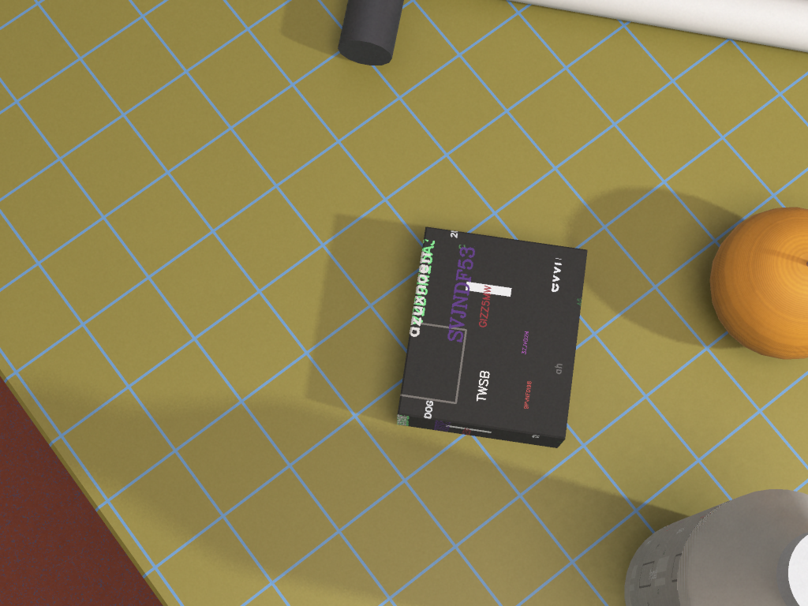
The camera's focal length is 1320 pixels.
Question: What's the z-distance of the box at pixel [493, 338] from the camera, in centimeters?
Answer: 59.0

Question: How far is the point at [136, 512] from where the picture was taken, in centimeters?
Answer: 60.1

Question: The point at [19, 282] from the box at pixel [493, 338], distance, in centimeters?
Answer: 22.7

